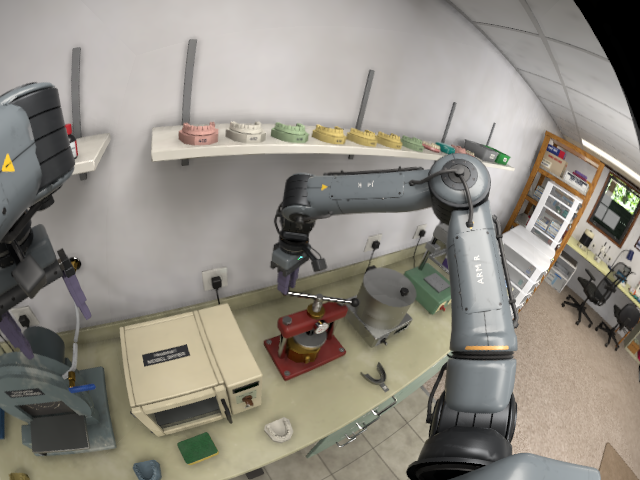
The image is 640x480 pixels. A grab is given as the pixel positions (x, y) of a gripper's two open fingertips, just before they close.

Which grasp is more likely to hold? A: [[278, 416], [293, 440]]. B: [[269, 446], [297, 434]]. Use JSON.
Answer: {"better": "A", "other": "slips"}

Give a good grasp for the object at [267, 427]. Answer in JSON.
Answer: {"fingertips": [[276, 417], [282, 445]]}

